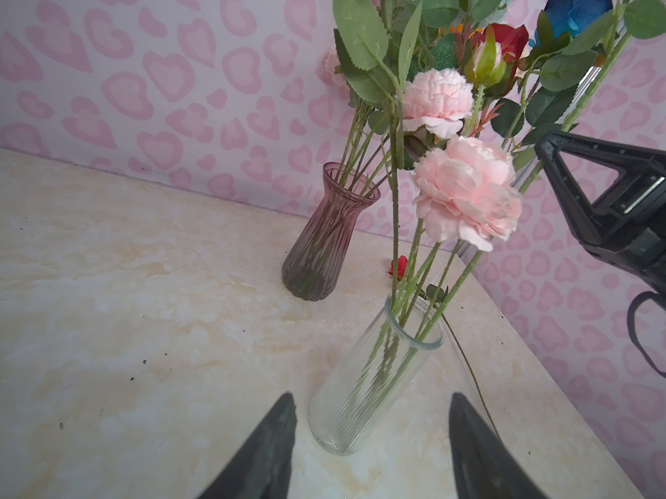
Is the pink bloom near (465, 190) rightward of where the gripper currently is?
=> yes
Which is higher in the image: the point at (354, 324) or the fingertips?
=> the point at (354, 324)
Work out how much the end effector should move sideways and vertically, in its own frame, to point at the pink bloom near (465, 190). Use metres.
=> right 0.058, then up 0.043
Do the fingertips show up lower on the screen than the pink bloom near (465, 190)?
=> yes
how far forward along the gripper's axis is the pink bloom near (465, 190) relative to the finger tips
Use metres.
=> 0.100
